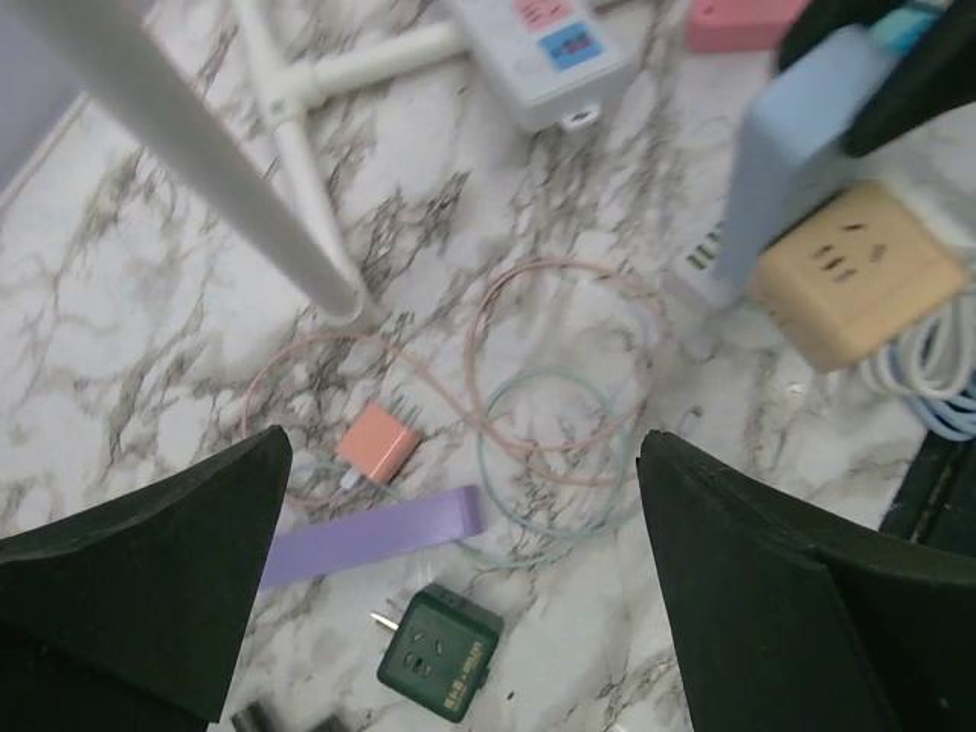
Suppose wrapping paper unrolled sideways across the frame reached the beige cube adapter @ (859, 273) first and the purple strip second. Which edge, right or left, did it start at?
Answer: right
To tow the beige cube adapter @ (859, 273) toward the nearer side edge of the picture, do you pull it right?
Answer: yes
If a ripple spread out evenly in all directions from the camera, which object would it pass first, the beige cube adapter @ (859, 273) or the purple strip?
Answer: the beige cube adapter
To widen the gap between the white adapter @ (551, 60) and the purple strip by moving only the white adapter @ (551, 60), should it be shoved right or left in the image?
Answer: right
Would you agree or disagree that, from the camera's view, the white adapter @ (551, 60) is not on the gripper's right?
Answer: disagree
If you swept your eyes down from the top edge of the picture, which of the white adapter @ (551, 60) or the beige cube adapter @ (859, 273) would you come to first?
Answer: the white adapter
